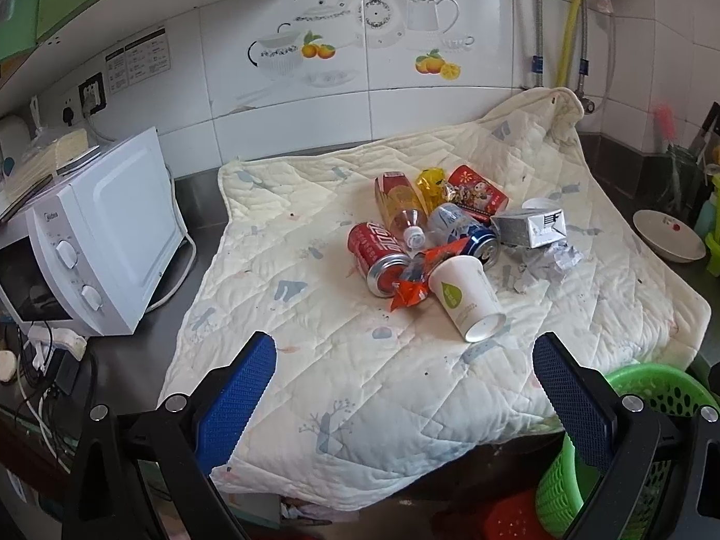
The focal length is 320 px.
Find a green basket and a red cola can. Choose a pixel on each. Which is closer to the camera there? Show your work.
Green basket: pixel (662, 386), depth: about 31.3 cm
Red cola can: pixel (383, 257), depth: about 38.0 cm
Comparison: 31.3 < 38.0
Answer: green basket
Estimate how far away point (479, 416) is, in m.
0.277
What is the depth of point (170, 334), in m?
0.368
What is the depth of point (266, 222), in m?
0.596
